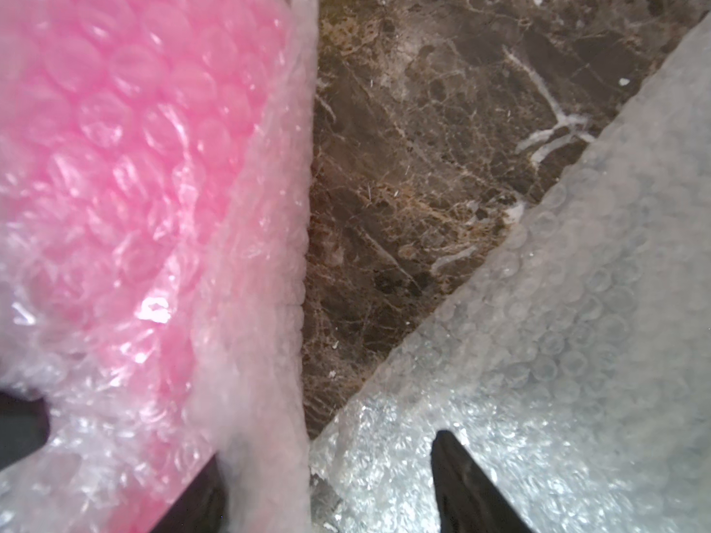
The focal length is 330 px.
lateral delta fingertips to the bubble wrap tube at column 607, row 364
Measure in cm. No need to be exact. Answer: Right: 11 cm
